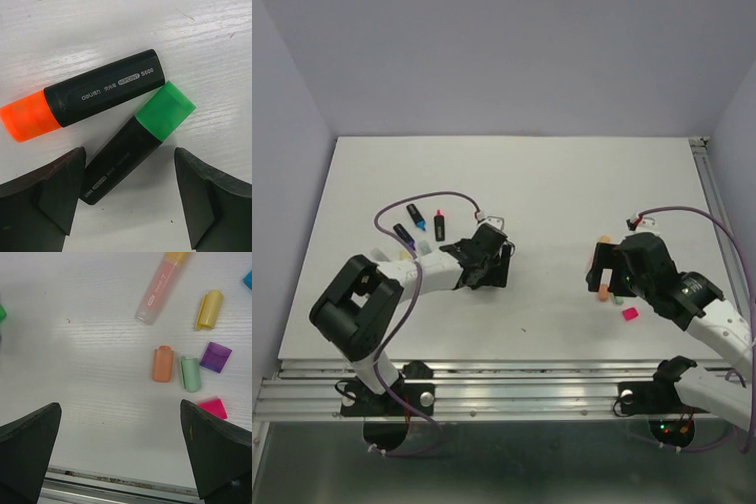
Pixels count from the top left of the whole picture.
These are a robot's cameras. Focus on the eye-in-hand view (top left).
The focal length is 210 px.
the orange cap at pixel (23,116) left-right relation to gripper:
Left
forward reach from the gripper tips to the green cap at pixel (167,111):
0.8 cm
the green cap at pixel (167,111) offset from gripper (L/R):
Right: 2.4 cm
